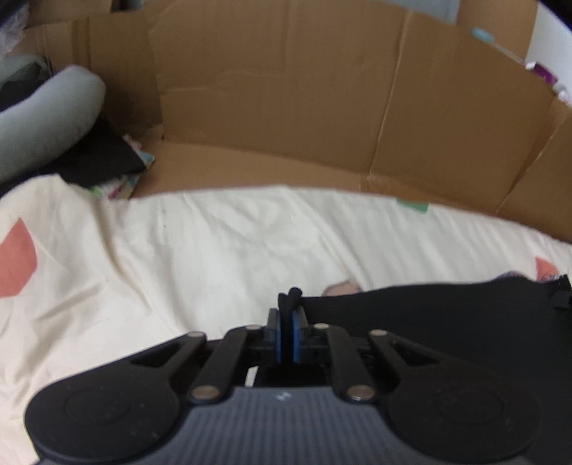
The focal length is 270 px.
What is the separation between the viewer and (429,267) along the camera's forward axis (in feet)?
0.694

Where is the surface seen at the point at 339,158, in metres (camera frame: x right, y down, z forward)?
(0.075, -0.124, 0.324)

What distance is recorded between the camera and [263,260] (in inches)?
7.88

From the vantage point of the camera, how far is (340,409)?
54 millimetres

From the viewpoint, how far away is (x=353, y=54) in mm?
210

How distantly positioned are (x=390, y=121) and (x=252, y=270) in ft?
0.774

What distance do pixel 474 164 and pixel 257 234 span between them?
28.4 cm

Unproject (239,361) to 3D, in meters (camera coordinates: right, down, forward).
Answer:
(-0.013, 0.033, 0.076)

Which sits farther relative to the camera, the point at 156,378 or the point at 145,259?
the point at 145,259

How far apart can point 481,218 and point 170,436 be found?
1.182 ft

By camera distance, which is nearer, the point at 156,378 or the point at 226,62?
the point at 156,378

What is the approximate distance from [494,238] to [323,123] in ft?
0.829

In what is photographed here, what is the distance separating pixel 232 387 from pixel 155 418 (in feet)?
0.076

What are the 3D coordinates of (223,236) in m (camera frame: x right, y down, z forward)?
(-0.047, -0.014, 0.209)

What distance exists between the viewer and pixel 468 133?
0.231 m

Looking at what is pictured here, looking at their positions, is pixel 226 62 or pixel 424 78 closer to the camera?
pixel 424 78

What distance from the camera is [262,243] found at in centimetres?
21.0

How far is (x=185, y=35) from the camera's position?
0.221 m

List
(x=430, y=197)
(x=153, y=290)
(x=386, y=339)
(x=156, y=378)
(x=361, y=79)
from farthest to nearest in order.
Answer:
1. (x=430, y=197)
2. (x=361, y=79)
3. (x=153, y=290)
4. (x=386, y=339)
5. (x=156, y=378)

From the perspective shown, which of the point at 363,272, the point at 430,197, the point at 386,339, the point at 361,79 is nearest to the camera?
the point at 386,339

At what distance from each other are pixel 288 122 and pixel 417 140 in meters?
0.161

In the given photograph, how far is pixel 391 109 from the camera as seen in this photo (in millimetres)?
253

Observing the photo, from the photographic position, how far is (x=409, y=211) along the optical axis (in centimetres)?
25.0
